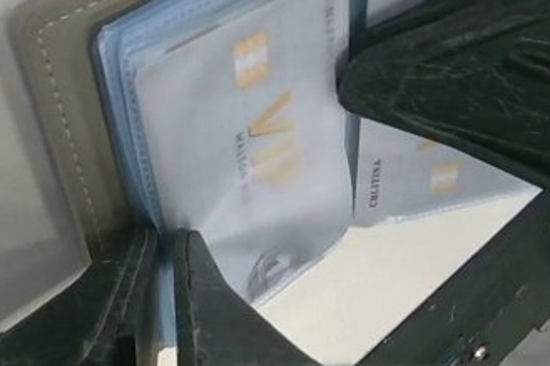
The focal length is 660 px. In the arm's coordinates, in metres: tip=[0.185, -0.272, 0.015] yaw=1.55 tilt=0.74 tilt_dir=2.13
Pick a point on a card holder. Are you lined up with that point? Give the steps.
Card holder: pixel (56, 25)
Spot straight below the gripper: (143, 219)
Gap right in the picture ≈ -0.019 m
Gap up in the picture ≈ 0.051 m
Picture right, in the arm's axes = (cos(yaw), sin(yaw)) = (cos(1.55), sin(1.55)) = (0.021, 1.000)
Picture up, in the arm's axes = (-sin(yaw), cos(yaw)) = (-1.000, 0.021)
Move = gap right · picture right + gap up · picture up = -0.019 · (0.021, 1.000) + 0.051 · (-1.000, 0.021) = (-0.051, -0.018) m
Target = tip + move = (0.185, -0.272) + (-0.051, -0.018) = (0.134, -0.290) m
Distance to move = √((-0.051)² + (-0.018)²) = 0.054 m
Lined up (within 0.02 m)? 0.054 ≥ 0.02, so no
